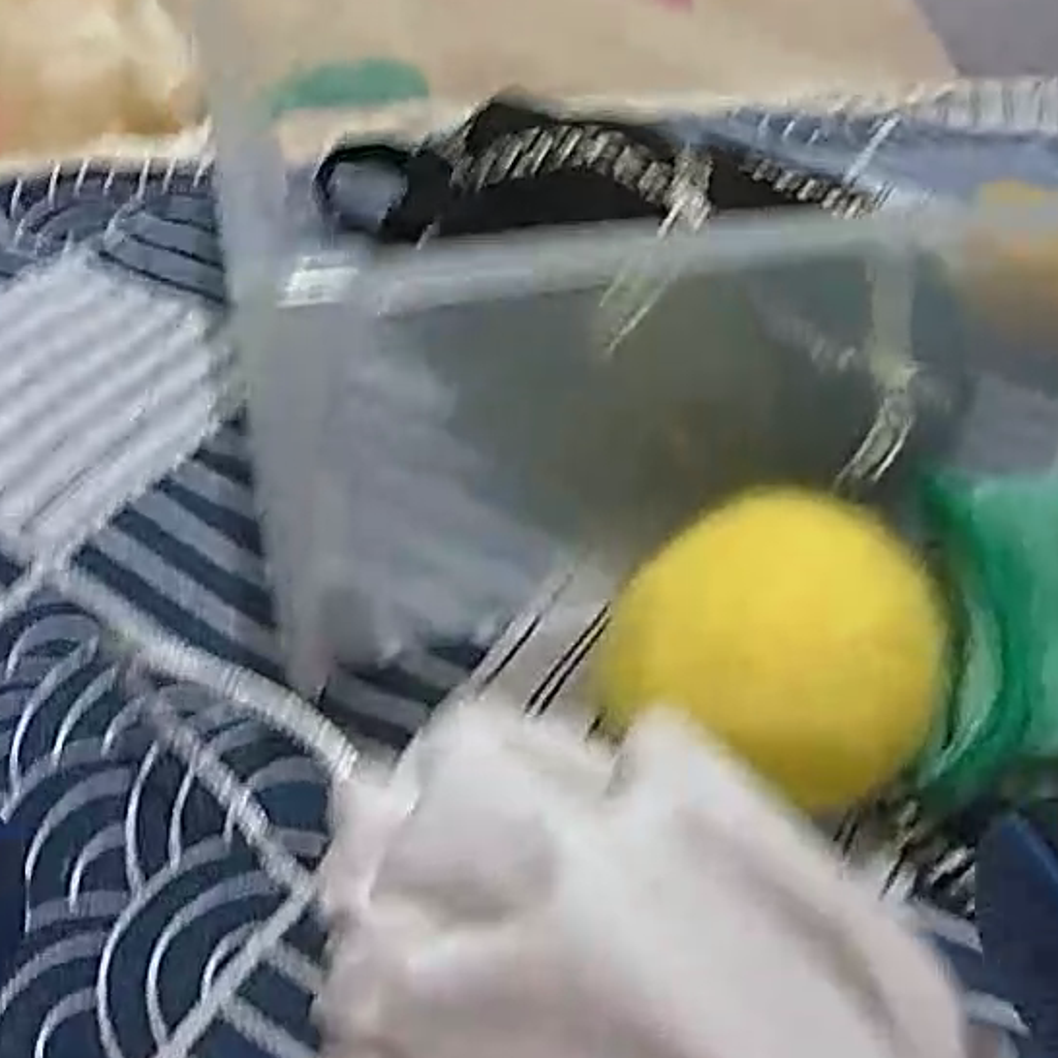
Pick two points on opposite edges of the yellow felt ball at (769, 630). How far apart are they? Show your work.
Physical span ~ 4.6 cm
Edges: (638, 571), (941, 709)
Span in pixels = sqrt((941 - 638)**2 + (709 - 571)**2) = 333 px
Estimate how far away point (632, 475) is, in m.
0.170
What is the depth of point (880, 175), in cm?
30.8
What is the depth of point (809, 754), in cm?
14.4
